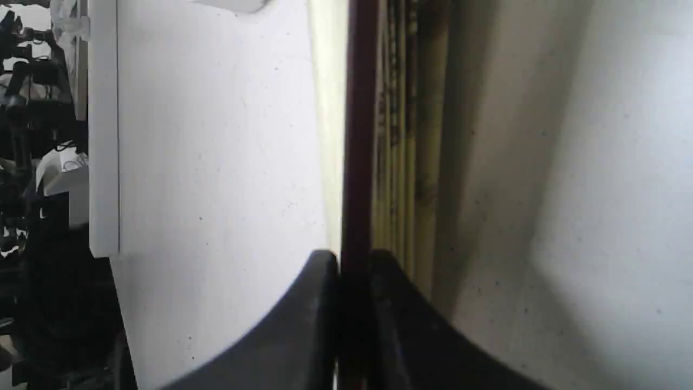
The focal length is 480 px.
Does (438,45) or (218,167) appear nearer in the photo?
(438,45)

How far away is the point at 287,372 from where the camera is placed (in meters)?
0.065

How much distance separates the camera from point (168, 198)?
432mm

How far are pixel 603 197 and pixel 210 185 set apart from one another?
274mm

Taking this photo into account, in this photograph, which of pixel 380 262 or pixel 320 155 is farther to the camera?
pixel 320 155

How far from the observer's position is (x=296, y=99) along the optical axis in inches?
9.12

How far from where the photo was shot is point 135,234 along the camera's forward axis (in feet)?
1.835

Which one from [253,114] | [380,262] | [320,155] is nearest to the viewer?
[380,262]

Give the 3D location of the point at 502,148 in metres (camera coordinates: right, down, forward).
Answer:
(0.040, -0.008, 0.130)

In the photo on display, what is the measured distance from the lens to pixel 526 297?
12.3 centimetres

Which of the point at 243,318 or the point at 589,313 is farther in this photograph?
the point at 243,318

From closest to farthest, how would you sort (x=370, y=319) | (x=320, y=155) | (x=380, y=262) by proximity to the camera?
(x=370, y=319), (x=380, y=262), (x=320, y=155)

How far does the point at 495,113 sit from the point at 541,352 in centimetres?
6.2

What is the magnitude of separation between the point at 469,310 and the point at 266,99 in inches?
6.53

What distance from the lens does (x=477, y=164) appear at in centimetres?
13.6

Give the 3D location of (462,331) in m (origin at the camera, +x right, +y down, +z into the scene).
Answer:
(0.032, 0.044, 0.141)

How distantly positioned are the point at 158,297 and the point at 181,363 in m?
0.090

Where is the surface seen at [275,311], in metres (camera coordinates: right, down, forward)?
(-0.014, 0.023, 0.087)

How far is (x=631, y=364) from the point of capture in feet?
0.331

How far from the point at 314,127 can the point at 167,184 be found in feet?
0.876

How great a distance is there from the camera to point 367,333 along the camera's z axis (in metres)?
0.078

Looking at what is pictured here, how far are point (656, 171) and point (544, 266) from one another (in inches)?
1.34

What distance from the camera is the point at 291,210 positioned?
0.232 metres
